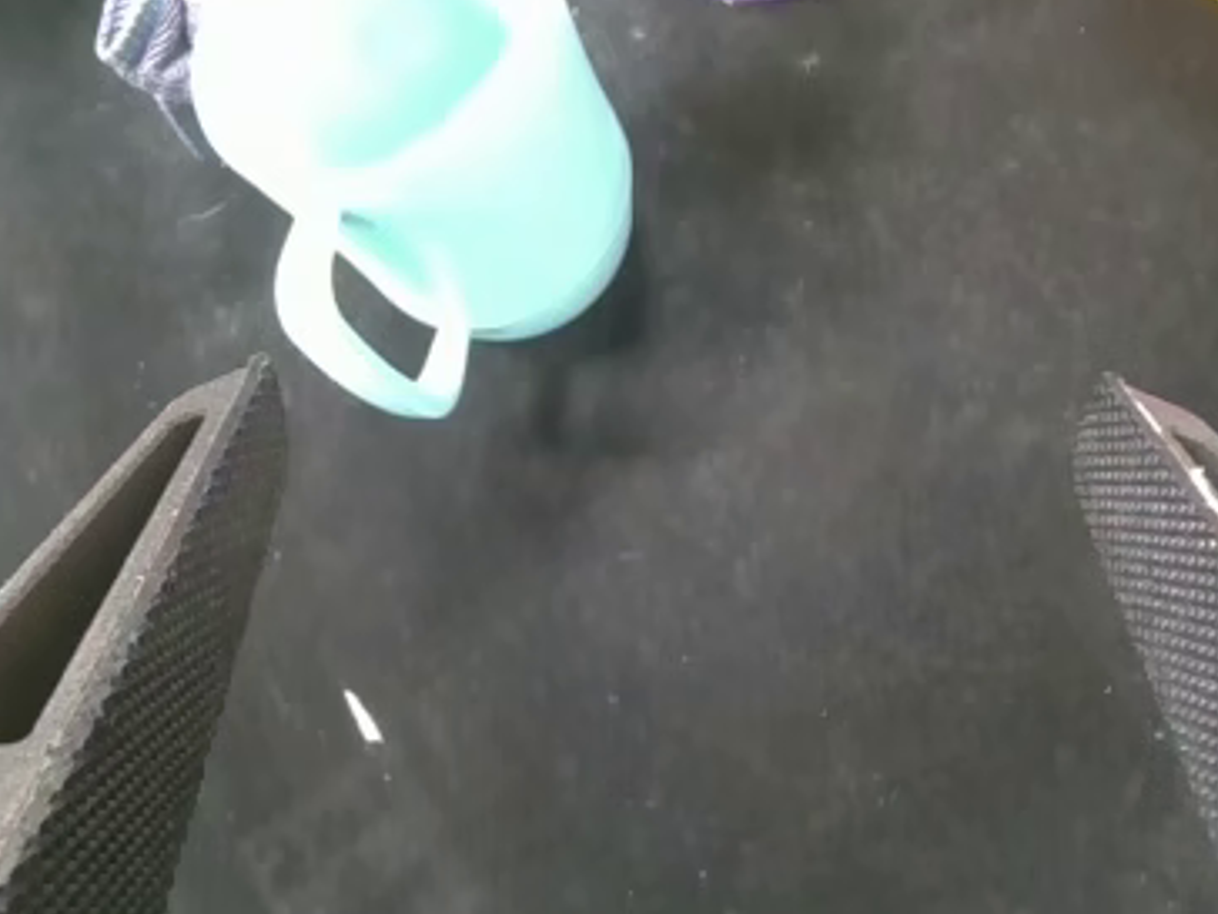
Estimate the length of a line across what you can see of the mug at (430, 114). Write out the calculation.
Physical size ≈ 7.3 cm
Endpoints: (260, 184), (582, 52)
Size in the image = √((582 - 260)² + (184 - 52)²) = 348 px
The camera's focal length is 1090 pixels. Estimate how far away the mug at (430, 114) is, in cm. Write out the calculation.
Depth = focal length · physical size / size in the image = 1090 · 7.3 / 348 = 22.9 cm
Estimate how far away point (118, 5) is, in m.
0.291
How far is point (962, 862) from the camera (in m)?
0.223
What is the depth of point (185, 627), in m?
0.097
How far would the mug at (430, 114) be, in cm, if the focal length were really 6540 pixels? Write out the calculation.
Depth = focal length · physical size / size in the image = 6540 · 7.3 / 348 = 137.2 cm
